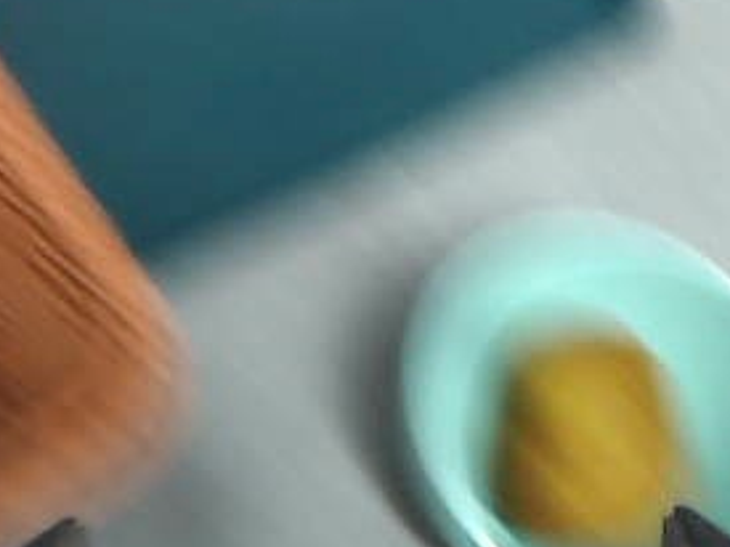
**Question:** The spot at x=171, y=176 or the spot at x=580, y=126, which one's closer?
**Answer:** The spot at x=171, y=176 is closer to the camera.

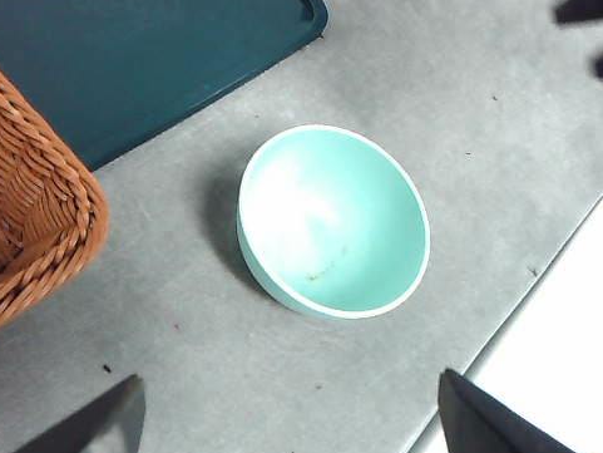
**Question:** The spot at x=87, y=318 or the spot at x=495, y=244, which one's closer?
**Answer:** The spot at x=87, y=318 is closer to the camera.

